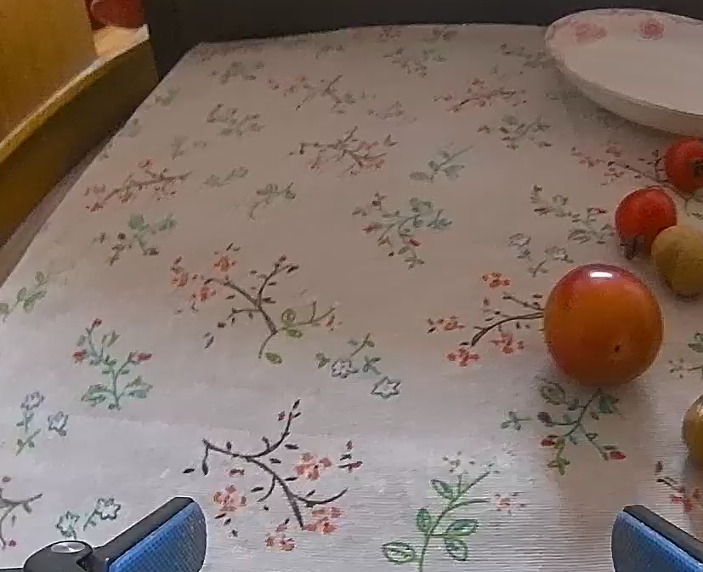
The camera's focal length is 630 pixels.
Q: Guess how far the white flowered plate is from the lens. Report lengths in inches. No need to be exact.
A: 15
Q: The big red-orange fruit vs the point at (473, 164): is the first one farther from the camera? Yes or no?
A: No.
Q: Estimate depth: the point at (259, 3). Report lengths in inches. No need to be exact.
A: 19
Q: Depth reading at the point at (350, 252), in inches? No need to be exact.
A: 11
